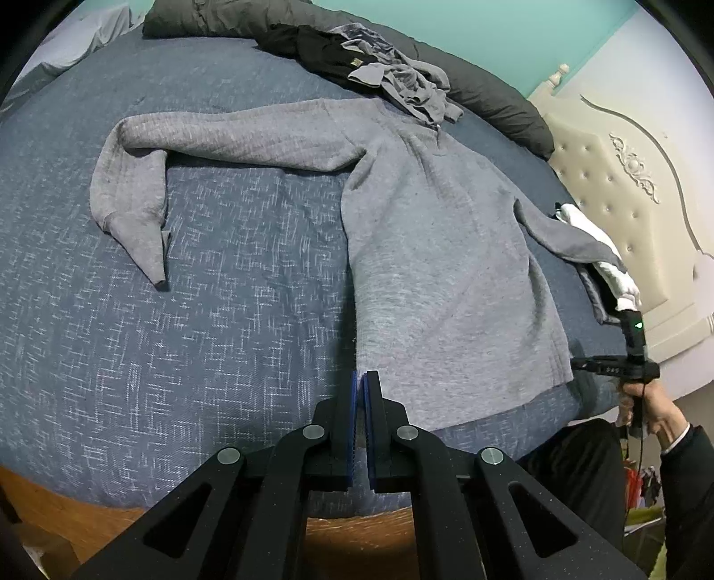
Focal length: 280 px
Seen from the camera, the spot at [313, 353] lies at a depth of 22.3 cm.
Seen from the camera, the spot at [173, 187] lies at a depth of 22.5 cm.
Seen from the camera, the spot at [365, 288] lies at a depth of 24.8 cm.
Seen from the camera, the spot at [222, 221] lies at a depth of 24.2 cm.
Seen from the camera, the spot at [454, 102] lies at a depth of 77.9 cm.
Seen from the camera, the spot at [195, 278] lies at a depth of 20.4 cm.
